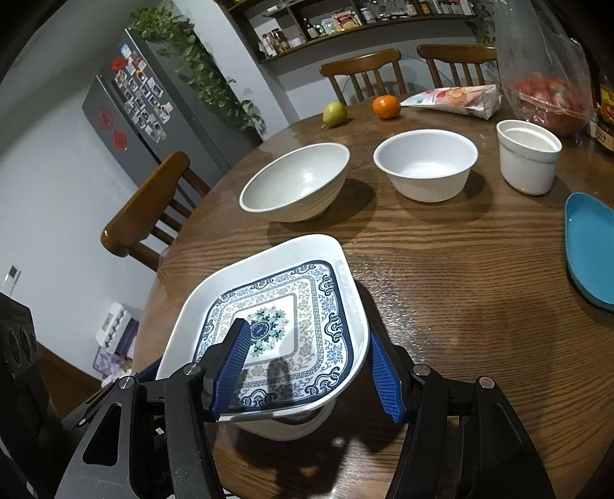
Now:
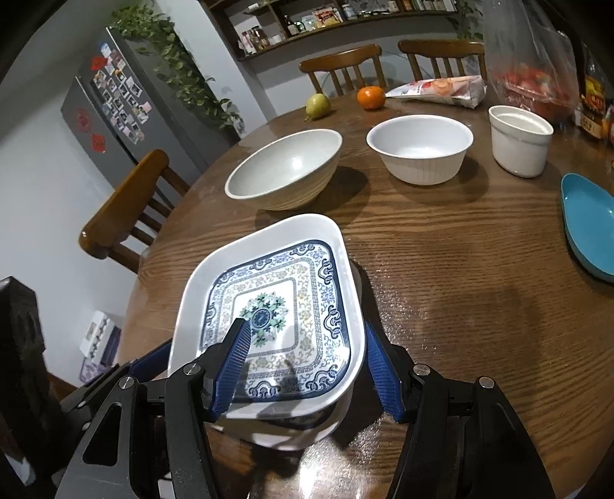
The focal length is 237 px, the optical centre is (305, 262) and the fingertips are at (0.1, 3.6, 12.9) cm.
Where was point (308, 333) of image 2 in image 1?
[308, 340]
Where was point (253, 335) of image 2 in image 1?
[251, 345]
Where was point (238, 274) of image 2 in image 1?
[239, 294]
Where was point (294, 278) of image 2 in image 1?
[294, 293]
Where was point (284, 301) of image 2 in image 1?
[284, 313]
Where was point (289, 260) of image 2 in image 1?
[290, 278]
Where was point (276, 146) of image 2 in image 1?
[288, 159]
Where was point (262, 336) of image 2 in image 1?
[260, 346]
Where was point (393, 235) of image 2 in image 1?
[392, 252]
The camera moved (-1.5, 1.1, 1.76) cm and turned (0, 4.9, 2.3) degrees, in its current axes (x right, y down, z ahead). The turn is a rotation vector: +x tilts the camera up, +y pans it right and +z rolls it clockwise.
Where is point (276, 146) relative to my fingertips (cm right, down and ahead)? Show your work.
In image 1: (288, 159)
Lens distortion: too large to triangulate
Estimated depth ≈ 29.1 cm
Right of the camera ≈ -3.9 cm
Down from the camera ≈ -15.5 cm
From the fingertips = (right, down, depth) − fingertips = (-3.9, -15.5, 29.1) − (0.1, 3.6, 12.9) = (-4.0, -19.1, 16.2) cm
Between the fingers? no
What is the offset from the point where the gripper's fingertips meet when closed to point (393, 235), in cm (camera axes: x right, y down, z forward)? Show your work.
In image 1: (392, 252)
Lens distortion: small
Corrected for the turn = (392, 252) rotated by (0, -4.9, -2.3) degrees = (369, 249)
Shift in x = 369 − 393 = -24 px
Pixels from centre = 369 − 305 = 64 px
Depth = (focal length × move right − pixels from centre × move ahead) ÷ shift = (237 × (-1.5) − 64 × 1.76) ÷ (-24) = (-355.5 − 112.64) ÷ (-24) = -468.14 ÷ (-24) = 19.5 cm
Right of the camera ≈ 7.6 cm
Down from the camera ≈ -2.3 cm
From the fingertips = (right, down, depth) − fingertips = (7.6, -2.3, 19.5) − (0.1, 3.6, 12.9) = (7.5, -5.9, 6.6) cm
Between the fingers? no
